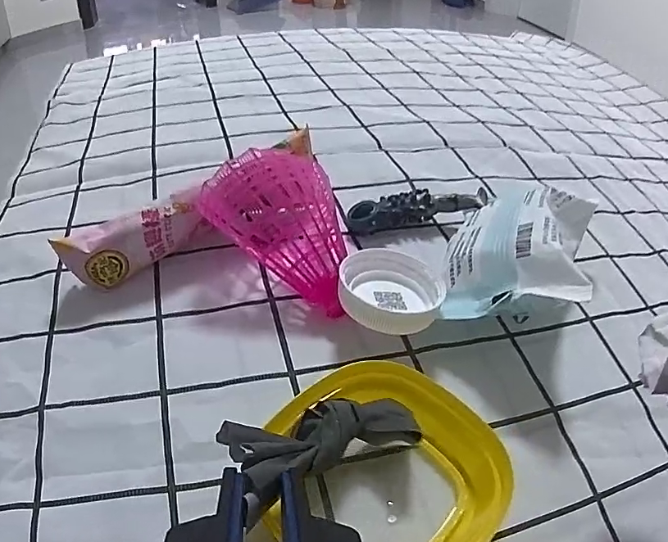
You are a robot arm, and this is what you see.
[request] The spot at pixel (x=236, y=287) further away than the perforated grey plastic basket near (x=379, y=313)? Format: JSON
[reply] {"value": null}
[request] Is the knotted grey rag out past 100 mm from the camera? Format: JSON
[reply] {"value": true}
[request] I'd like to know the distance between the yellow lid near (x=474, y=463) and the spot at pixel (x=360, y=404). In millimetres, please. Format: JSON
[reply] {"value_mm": 43}
